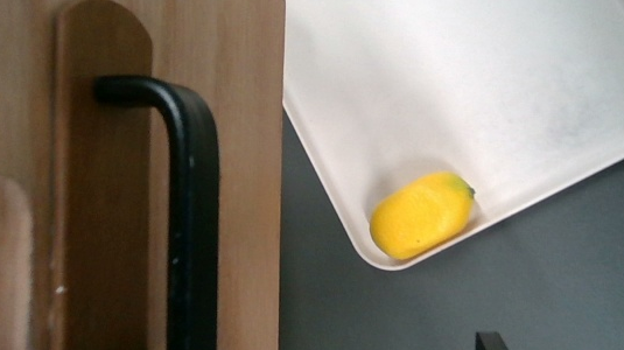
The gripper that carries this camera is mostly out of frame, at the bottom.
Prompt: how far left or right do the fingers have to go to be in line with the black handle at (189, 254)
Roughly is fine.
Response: left: 34 mm

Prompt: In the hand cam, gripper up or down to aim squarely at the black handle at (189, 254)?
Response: up

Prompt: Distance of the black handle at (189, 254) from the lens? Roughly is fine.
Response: 110 mm

